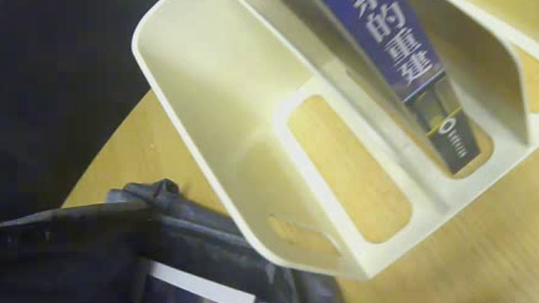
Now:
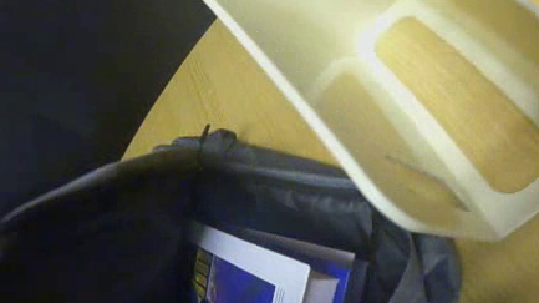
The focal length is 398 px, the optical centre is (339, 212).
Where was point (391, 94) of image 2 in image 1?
[295, 160]
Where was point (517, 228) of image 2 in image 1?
[381, 270]
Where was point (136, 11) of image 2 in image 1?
[94, 62]
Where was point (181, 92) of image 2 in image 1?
[126, 141]
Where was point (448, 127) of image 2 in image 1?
[335, 190]
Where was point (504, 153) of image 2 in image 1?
[375, 211]
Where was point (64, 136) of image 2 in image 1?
[21, 170]
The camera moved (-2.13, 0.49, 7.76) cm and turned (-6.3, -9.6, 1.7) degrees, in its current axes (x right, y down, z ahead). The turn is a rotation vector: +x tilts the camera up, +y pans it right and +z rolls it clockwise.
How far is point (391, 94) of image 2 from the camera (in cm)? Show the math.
In image 1: (295, 160)
Lens distortion: too large to triangulate
Estimated depth ≈ 28.7 cm
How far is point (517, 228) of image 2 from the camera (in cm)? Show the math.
In image 1: (381, 270)
Lens distortion: too large to triangulate
Estimated depth ≈ 21.9 cm
